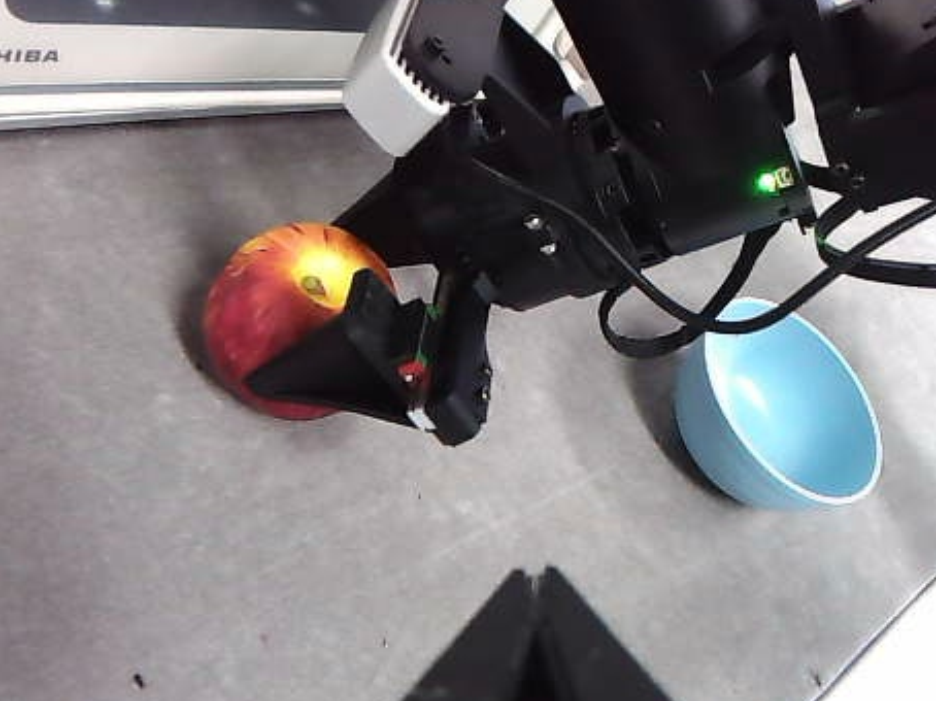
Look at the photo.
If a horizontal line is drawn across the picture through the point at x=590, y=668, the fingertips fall above it.
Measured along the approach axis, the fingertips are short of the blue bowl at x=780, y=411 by 40cm.
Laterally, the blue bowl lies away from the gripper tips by 14cm right.
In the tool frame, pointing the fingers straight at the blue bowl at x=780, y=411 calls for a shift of 14cm right and 14cm down.
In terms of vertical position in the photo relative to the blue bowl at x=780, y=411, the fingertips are further down.
